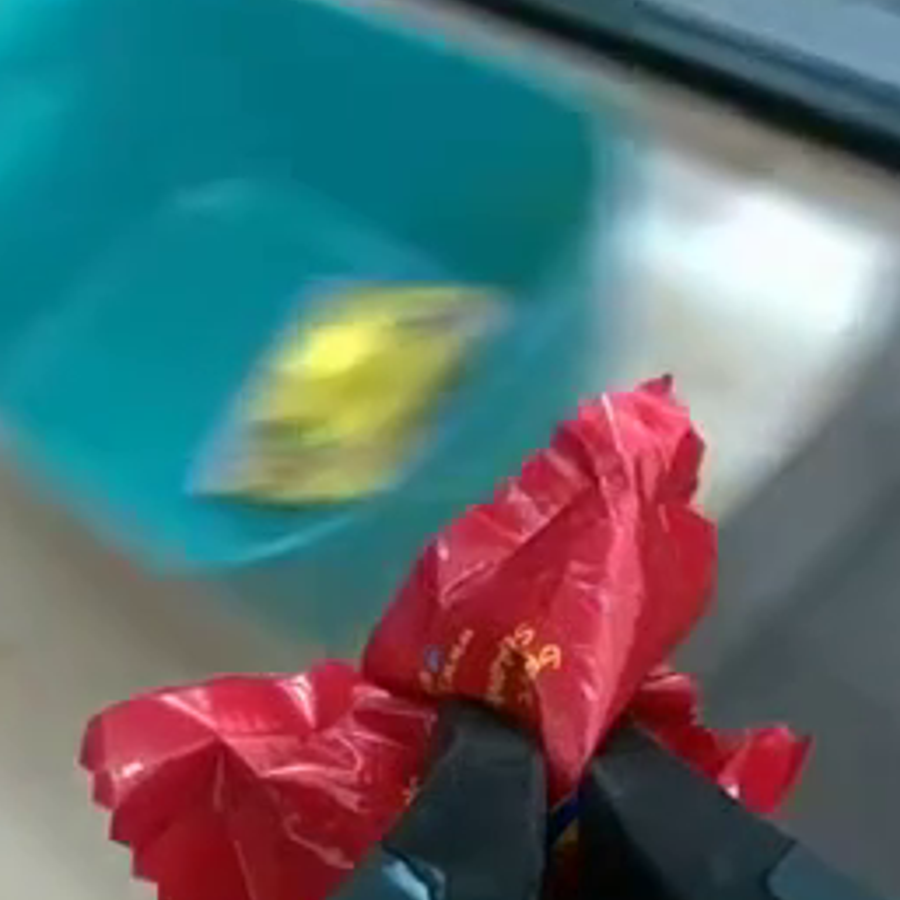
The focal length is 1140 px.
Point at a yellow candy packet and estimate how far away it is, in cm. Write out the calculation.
Position in the image: (320, 435)
Opposite edges: (282, 501), (414, 286)
Span in pixels = √((414 − 282)² + (501 − 286)²) = 252 px
Actual span ≈ 6.8 cm
Distance = focal length × actual span / span in pixels = 1140 × 6.8 / 252 = 30.8 cm
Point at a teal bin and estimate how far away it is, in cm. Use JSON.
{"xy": [211, 152], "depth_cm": 37.6}
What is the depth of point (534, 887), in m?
0.070
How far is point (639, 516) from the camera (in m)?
0.107
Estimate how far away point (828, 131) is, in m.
0.337
